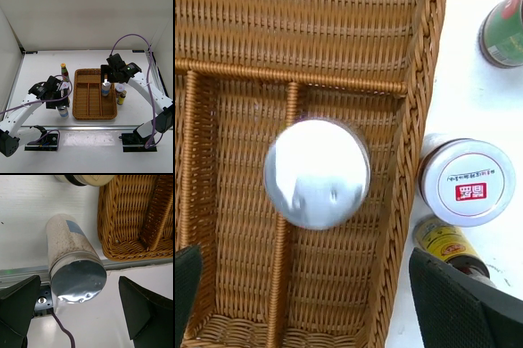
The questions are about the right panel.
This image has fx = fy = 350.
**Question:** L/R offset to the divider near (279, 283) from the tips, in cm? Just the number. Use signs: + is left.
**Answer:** +3

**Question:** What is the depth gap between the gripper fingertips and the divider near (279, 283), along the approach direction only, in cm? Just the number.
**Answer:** 7

